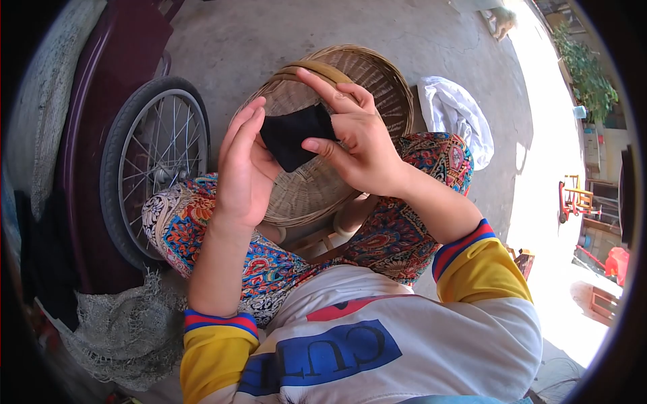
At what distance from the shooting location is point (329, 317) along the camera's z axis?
0.270 metres

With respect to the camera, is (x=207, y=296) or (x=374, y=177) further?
(x=207, y=296)

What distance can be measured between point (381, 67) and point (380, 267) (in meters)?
0.517

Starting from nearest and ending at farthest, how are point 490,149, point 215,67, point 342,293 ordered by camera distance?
point 342,293 → point 215,67 → point 490,149

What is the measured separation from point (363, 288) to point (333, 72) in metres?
0.366

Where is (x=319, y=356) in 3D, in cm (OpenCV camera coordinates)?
(0.0, 18.2, 18.6)

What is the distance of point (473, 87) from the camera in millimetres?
753

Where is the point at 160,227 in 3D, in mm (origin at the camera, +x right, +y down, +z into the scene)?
(-223, 42, 225)

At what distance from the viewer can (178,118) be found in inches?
15.93

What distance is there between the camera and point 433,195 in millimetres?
218

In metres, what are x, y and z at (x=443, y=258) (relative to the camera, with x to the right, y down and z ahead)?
(0.191, 0.094, 0.270)

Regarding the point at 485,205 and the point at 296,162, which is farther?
the point at 485,205

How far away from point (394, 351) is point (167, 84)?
55.9 cm

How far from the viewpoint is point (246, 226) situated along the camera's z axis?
0.658 feet

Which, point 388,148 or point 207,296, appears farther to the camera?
point 207,296

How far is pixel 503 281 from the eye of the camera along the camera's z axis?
161mm

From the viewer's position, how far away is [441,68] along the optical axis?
71.2 centimetres

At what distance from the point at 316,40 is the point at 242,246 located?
784 millimetres

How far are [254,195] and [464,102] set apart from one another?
2.703 feet

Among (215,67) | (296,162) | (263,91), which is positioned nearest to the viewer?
(296,162)

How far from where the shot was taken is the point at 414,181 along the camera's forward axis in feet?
0.684

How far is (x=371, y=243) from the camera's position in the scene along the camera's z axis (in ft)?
1.294

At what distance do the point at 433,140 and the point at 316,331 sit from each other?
354 mm
